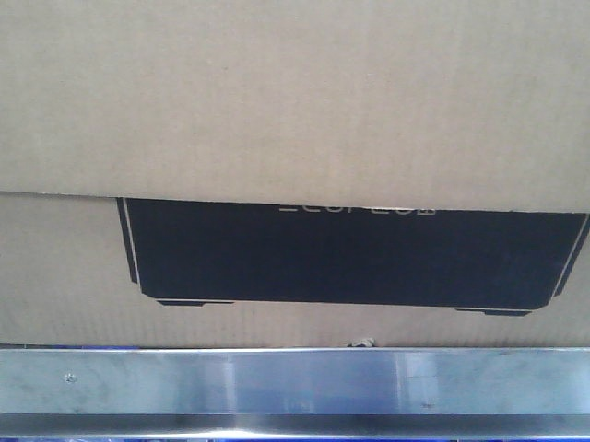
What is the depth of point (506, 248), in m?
0.254
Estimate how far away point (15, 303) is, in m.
0.274
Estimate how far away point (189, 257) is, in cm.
25.7
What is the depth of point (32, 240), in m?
0.250
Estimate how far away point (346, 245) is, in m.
0.253
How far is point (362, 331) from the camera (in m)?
0.286
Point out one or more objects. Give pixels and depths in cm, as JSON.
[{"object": "brown cardboard box black print", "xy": [215, 204], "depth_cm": 24.0}]
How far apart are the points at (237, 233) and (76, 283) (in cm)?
10.3
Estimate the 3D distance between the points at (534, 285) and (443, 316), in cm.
5.5
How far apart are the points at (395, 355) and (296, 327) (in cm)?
6.7
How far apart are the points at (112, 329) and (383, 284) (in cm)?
17.1
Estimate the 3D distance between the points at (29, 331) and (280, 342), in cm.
15.8
